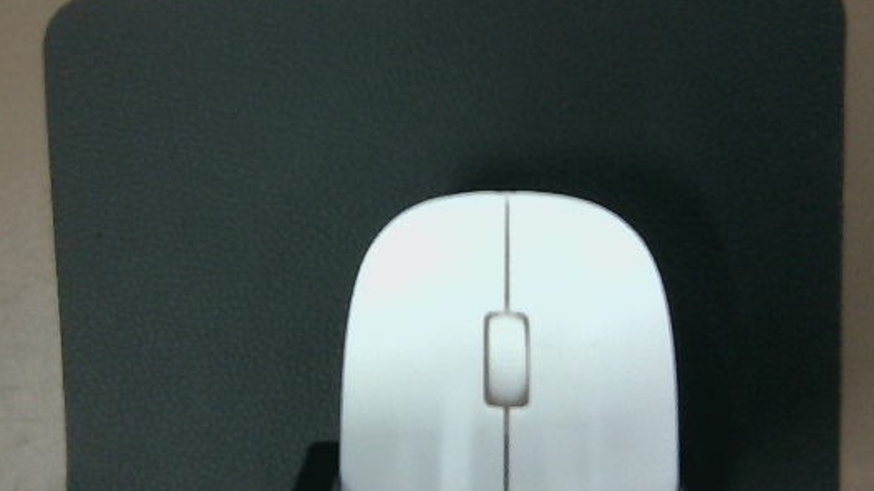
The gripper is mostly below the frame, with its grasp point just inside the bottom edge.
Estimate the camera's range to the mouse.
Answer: 135 millimetres
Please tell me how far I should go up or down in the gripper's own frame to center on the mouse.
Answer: up 21 millimetres
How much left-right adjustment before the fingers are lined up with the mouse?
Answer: right 1 millimetre
